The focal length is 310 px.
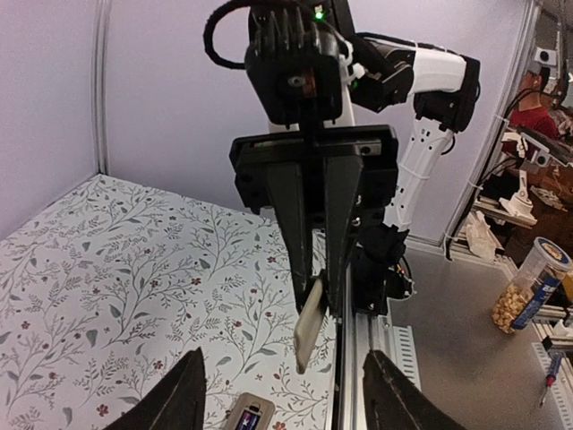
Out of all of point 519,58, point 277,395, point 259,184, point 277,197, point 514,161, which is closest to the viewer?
point 277,197

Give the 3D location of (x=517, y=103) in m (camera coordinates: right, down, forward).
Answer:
(0.552, -0.255, 0.548)

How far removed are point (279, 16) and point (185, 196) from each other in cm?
78.0

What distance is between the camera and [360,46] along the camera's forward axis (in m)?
0.216

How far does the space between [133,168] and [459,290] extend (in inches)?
36.47

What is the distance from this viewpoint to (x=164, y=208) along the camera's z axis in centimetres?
69.7

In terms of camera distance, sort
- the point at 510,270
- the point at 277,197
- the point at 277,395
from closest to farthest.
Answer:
1. the point at 277,197
2. the point at 277,395
3. the point at 510,270

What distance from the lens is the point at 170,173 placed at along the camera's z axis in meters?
0.803

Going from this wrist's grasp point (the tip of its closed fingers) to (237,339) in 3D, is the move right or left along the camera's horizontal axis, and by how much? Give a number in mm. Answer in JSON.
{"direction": "left", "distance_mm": 71}

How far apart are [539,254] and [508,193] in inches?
33.99

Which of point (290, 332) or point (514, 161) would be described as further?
point (514, 161)

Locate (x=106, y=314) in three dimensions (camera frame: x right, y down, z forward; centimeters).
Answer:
(-28.1, 16.4, 41.1)

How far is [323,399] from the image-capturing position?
0.367 metres

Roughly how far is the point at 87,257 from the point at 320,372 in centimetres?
46.8

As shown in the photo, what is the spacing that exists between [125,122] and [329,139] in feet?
2.536

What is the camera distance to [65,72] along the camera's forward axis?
0.565 metres

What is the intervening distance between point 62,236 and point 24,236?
9.7 cm

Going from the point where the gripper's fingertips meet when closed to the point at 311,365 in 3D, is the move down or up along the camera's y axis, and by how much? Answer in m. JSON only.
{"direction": "down", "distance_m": 0.178}

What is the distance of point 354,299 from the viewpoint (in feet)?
1.766

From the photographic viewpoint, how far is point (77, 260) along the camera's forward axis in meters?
0.490

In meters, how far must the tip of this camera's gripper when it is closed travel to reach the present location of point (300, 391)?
0.345

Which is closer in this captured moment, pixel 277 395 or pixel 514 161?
pixel 277 395

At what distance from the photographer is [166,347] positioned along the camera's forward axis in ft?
1.295

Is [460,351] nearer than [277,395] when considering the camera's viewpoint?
No

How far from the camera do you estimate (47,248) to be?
48.9cm

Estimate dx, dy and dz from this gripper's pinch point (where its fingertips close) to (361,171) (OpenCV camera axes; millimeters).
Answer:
(39, -72, 59)

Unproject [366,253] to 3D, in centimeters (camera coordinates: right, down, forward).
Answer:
(15.7, 8.1, 56.3)
